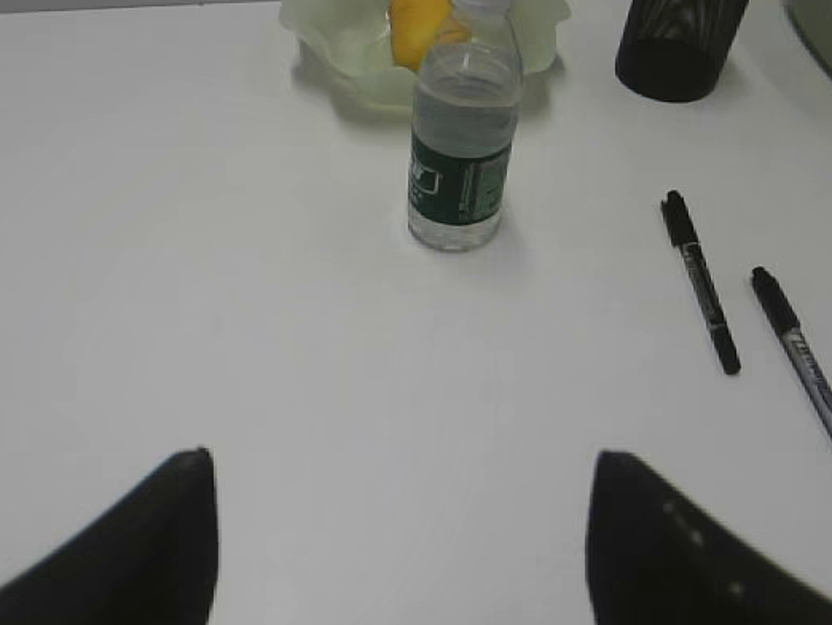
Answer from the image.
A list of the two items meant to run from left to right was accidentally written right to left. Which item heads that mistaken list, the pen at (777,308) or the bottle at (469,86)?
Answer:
the pen
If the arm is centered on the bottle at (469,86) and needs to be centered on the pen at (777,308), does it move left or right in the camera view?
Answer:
right
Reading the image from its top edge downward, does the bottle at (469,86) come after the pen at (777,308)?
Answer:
no
